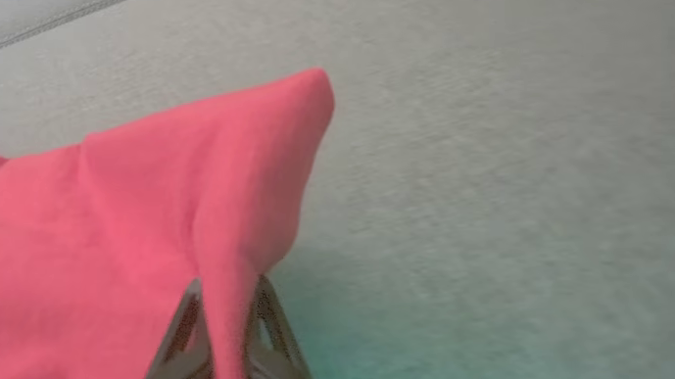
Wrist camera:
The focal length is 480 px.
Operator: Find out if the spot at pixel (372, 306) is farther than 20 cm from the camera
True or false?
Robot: false
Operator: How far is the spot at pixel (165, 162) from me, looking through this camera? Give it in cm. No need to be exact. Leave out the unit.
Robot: 12
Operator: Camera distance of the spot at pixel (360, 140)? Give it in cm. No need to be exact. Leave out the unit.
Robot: 19
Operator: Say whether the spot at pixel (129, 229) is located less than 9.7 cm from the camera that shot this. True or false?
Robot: false
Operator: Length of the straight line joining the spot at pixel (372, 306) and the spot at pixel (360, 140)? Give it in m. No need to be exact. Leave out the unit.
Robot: 0.07
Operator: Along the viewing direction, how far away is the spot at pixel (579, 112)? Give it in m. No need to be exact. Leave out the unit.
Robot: 0.19
